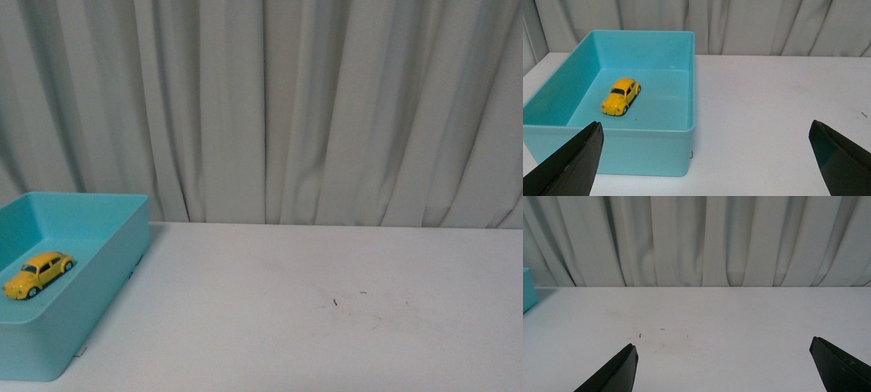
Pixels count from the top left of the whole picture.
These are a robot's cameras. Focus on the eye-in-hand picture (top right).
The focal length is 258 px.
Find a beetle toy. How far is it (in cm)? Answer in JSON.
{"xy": [620, 95], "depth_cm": 47.2}
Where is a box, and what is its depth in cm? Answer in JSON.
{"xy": [635, 153], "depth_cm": 34.5}
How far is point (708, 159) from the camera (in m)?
0.404
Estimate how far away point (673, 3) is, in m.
0.600
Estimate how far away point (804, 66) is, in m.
0.662
